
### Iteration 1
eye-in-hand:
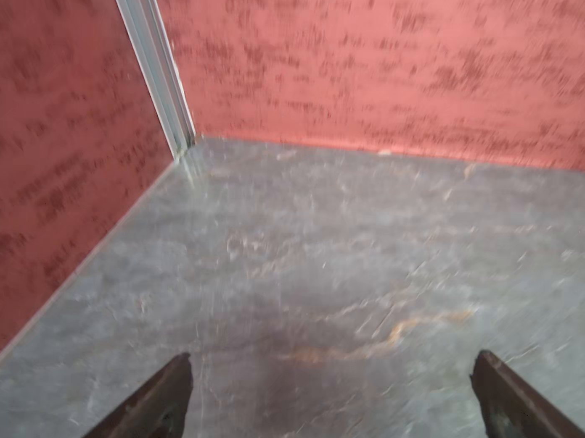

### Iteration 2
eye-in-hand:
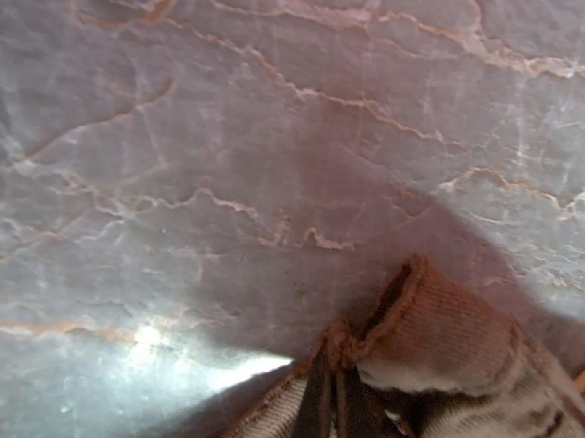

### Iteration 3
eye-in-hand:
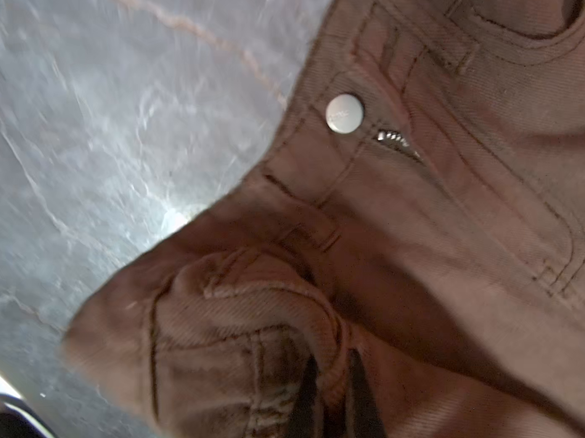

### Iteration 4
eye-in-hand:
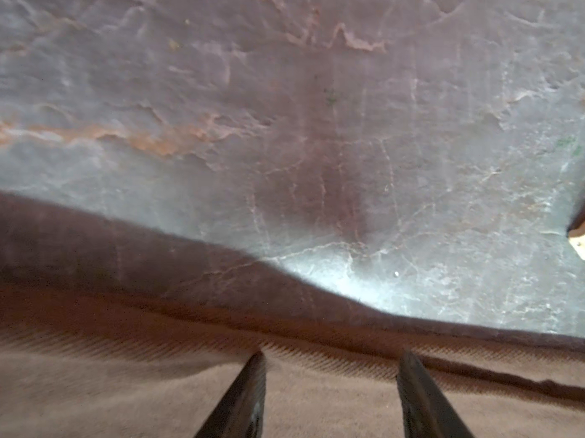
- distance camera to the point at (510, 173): 10 centimeters
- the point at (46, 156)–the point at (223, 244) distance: 6 centimeters
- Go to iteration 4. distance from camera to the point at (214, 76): 9 centimeters
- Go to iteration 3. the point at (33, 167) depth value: 16 centimeters
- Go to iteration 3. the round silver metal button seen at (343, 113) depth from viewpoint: 13 centimeters
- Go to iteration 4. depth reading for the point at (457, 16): 8 centimeters
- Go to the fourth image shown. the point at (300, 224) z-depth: 10 centimeters
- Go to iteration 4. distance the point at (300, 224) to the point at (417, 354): 8 centimeters
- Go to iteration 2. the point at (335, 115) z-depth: 8 centimeters
